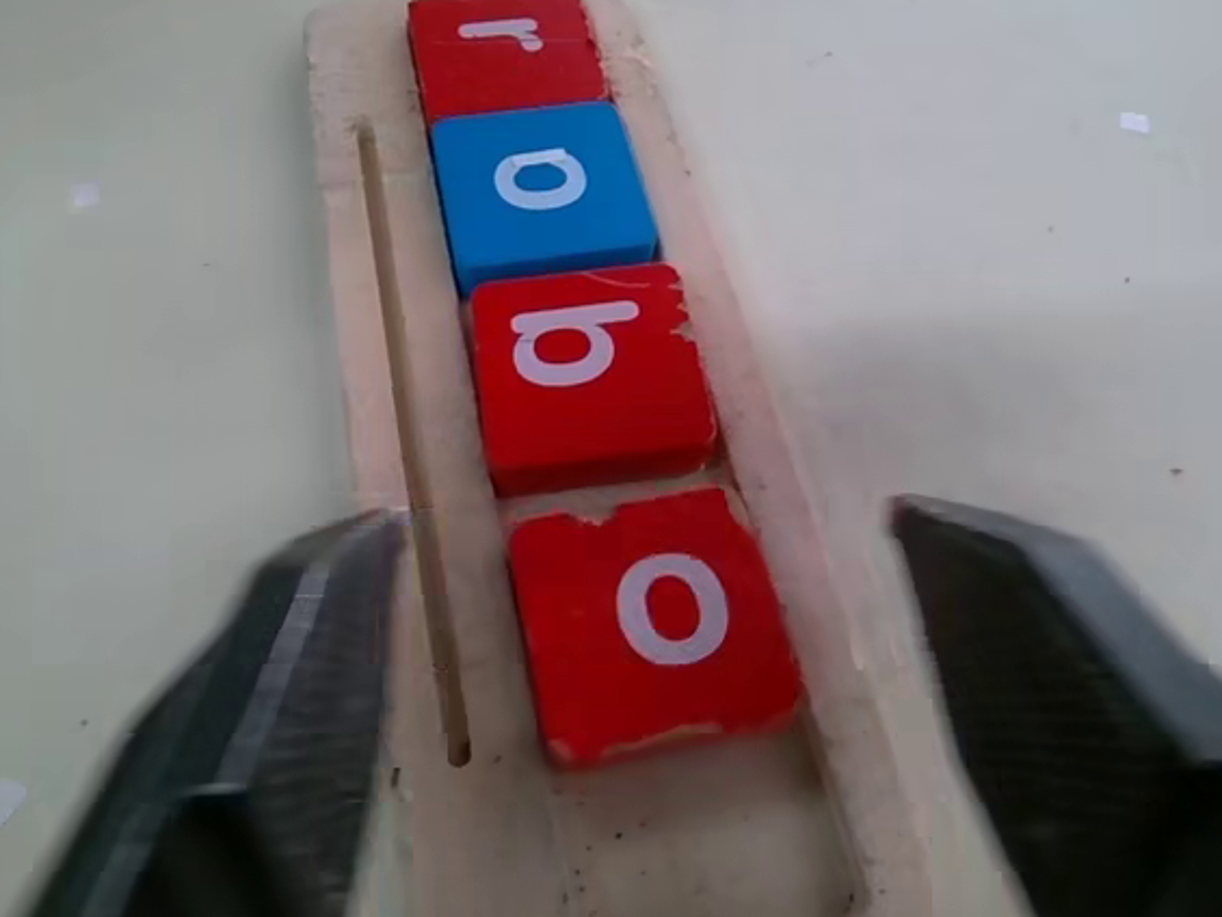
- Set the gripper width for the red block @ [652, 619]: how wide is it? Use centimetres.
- About 3.1 centimeters.
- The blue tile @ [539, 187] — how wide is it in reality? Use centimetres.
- About 3.2 centimeters.
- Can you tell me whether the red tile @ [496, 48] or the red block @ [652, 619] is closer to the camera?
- The red block.
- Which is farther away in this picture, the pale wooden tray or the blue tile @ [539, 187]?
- The blue tile.
